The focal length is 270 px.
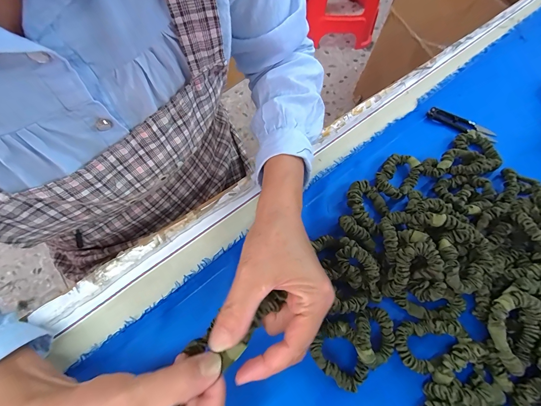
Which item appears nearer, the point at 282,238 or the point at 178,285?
the point at 282,238

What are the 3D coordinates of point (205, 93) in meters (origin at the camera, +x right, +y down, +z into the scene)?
(-0.063, -0.107, 0.261)

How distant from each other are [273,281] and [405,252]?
15.2 cm

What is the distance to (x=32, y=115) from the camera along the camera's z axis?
0.18 metres

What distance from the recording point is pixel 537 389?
24.9 cm

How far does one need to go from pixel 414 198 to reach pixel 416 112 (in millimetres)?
154

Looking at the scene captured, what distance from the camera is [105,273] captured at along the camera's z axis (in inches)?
11.66

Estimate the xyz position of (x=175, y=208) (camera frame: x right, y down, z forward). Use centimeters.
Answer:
(-14.1, 0.8, 39.7)

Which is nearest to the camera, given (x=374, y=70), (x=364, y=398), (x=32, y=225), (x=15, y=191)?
(x=15, y=191)

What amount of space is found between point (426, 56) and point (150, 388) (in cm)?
106.5

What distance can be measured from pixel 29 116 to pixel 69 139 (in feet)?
0.10

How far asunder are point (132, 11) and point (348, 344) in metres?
0.34

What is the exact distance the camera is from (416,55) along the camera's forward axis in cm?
88.5

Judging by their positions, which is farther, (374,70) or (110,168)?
(374,70)

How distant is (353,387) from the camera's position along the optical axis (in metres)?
0.27

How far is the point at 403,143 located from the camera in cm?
37.2

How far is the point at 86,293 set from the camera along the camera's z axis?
288mm

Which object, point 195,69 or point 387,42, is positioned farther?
point 387,42

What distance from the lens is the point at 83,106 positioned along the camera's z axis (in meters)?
0.19

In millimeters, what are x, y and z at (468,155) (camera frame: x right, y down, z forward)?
(263, -63, 356)

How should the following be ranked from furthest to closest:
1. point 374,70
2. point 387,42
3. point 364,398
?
point 374,70
point 387,42
point 364,398

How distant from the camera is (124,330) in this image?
0.899 feet

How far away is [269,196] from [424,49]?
923mm
